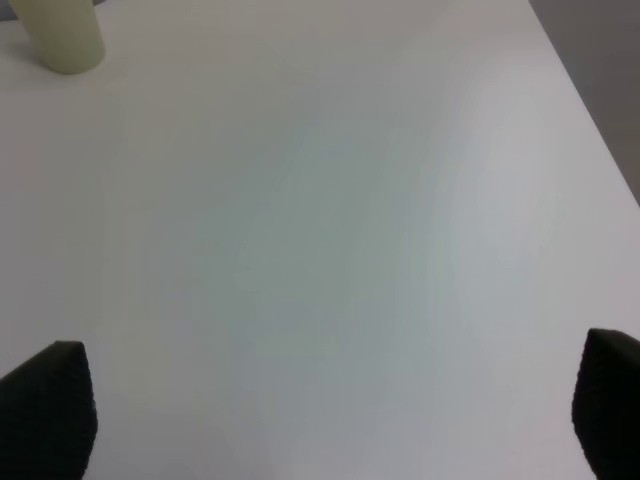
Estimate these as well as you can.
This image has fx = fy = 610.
> From where this photo was taken, how far away is the surface at column 486, row 74? No need to be exact.
21 inches
> How much farther off is the surface at column 178, row 81 than the surface at column 578, row 209? No need to be exact.
3 inches
> I want to know how far the surface at column 619, row 216 is from the camera. No need to be exact.
17 inches
> How far into the scene is the surface at column 146, row 347, counting from the camera? No need to be exact.
14 inches
